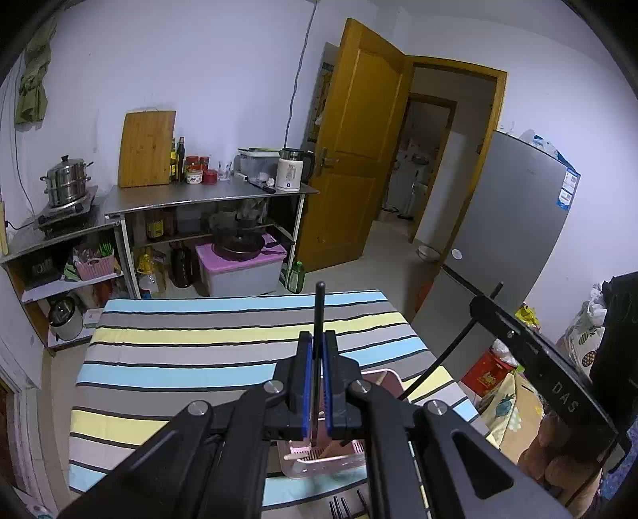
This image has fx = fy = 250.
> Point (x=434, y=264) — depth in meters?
~2.64 m.
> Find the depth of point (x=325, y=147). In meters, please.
~1.40 m.
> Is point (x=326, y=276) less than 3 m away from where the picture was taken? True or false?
True.
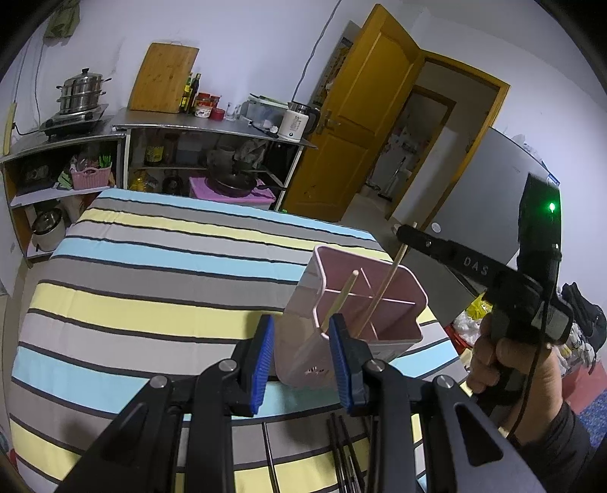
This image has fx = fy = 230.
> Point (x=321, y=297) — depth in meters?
~0.20 m.
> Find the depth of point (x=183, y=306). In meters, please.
~0.27 m.
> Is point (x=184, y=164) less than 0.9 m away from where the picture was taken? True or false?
False.
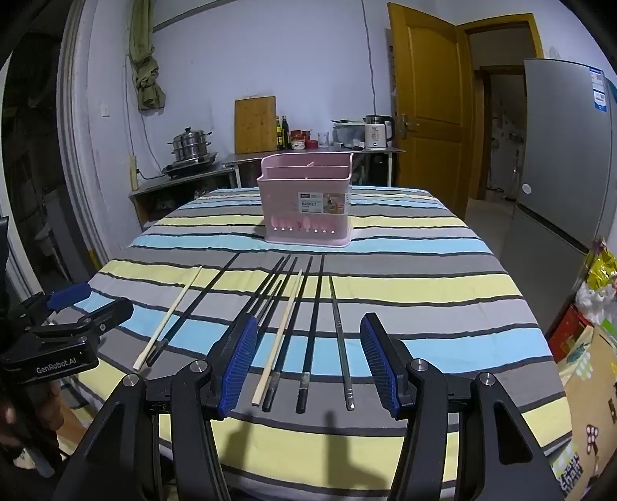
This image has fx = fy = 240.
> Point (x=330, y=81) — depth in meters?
~1.53 m.
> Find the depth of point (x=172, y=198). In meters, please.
~1.44 m.
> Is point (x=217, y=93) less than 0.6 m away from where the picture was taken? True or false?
False.
